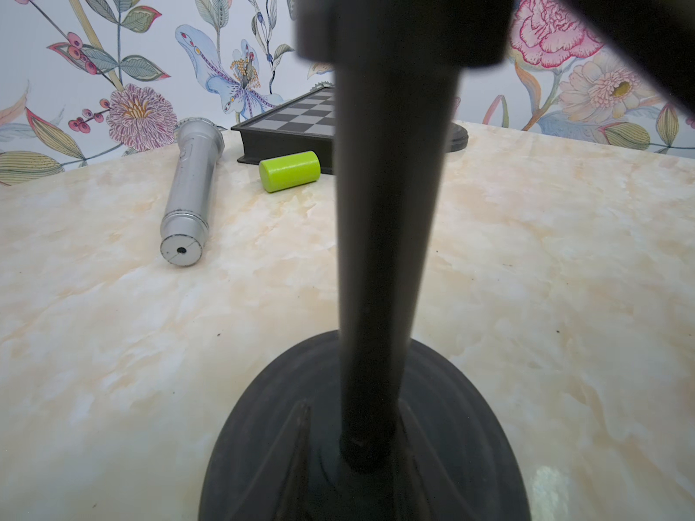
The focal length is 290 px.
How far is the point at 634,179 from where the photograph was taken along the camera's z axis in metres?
0.345

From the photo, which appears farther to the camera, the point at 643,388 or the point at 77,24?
the point at 77,24

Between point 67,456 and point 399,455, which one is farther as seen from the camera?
point 67,456

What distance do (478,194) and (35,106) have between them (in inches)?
19.70

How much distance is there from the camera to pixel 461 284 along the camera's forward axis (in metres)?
0.200

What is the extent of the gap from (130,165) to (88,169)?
0.154ft

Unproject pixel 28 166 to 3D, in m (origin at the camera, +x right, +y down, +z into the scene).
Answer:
(-0.370, -0.103, 0.342)

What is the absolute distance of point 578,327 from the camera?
173 millimetres

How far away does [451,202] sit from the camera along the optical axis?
0.292 meters

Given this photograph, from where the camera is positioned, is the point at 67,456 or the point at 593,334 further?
the point at 593,334

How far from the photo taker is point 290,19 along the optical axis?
21.95 inches

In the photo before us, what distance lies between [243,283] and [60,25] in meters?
0.383

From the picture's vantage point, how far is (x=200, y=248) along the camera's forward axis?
20.7cm

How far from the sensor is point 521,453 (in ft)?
0.403

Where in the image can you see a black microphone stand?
(391, 226)

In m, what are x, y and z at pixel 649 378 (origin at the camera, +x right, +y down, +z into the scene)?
(0.155, 0.057, 0.148)

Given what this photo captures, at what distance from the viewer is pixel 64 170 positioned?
1.206ft

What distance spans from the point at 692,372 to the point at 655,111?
512 mm
